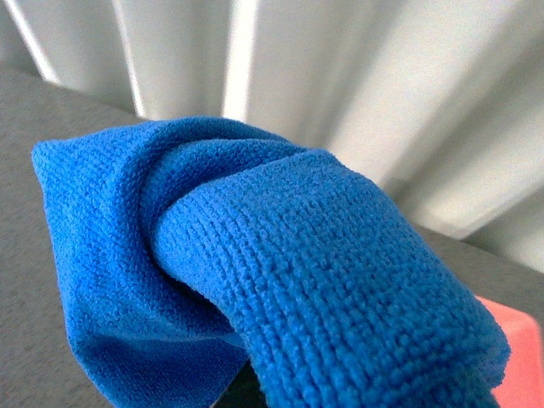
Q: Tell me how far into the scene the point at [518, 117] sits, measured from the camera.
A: Roughly 35.7 centimetres.
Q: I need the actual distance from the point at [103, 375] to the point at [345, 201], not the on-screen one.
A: Roughly 8.8 centimetres.
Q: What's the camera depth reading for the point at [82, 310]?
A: Roughly 8.5 centimetres.
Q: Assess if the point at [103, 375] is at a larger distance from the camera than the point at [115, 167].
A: Yes.
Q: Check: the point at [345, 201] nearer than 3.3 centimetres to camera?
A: No.
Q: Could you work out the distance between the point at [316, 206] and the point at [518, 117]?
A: Roughly 39.6 centimetres.
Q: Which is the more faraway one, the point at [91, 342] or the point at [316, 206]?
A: The point at [91, 342].
